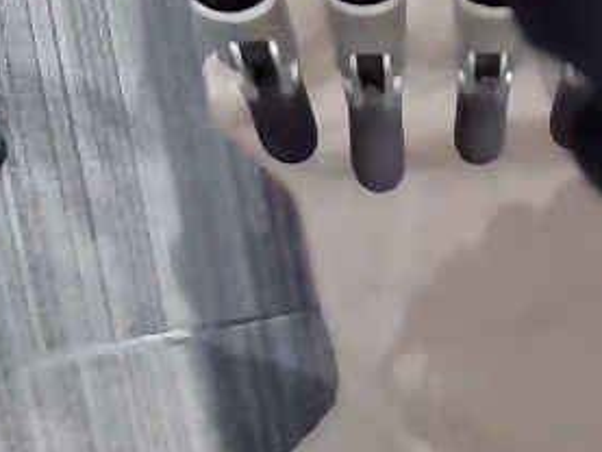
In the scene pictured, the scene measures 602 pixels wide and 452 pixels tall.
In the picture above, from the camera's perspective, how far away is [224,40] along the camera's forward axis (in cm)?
13.0

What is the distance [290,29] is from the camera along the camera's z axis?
5.40 inches

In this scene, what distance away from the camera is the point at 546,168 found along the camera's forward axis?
0.196 m

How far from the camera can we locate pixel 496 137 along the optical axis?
0.156 m

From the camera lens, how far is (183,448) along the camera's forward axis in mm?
618

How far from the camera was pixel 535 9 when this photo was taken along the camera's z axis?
64 millimetres

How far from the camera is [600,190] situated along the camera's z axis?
6.8cm

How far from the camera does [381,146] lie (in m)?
0.166

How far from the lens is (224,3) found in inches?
4.46
